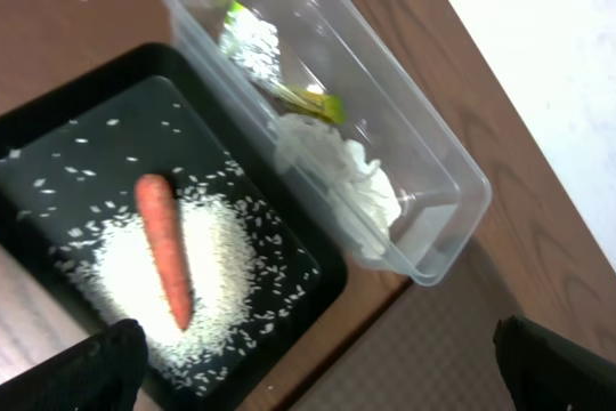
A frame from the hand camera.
What's the distance from the claw tips to the carrot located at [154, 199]?
A) 158 millimeters
B) 241 millimeters
C) 563 millimeters
D) 368 millimeters
Answer: B)
